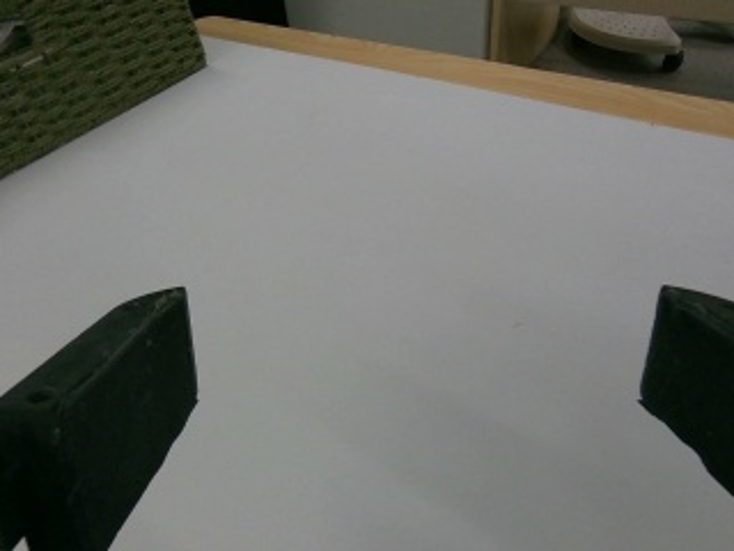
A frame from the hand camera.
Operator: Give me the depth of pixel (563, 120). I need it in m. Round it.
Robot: around 0.38 m
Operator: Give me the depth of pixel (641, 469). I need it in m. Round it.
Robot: around 0.19 m
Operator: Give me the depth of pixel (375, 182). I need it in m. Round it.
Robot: around 0.35 m
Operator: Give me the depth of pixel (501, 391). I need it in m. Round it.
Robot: around 0.23 m
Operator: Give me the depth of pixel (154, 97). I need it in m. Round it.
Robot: around 0.48 m
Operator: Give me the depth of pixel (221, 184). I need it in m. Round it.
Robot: around 0.36 m
